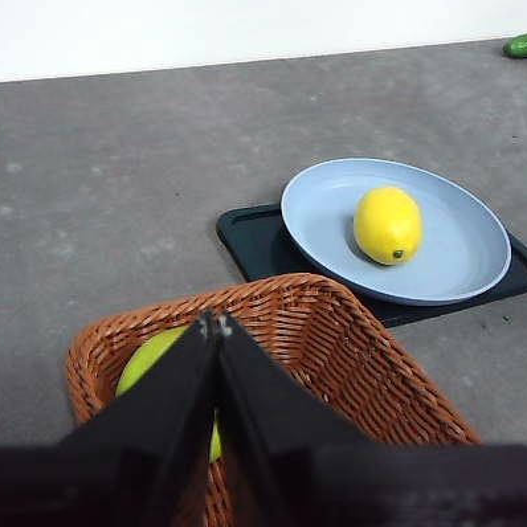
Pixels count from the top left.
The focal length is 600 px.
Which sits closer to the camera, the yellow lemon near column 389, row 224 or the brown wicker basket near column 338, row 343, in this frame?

the brown wicker basket

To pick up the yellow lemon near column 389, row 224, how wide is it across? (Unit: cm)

5.5 centimetres

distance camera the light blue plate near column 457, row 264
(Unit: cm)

54.0 centimetres

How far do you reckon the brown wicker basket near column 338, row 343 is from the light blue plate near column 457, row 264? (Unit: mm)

192 millimetres

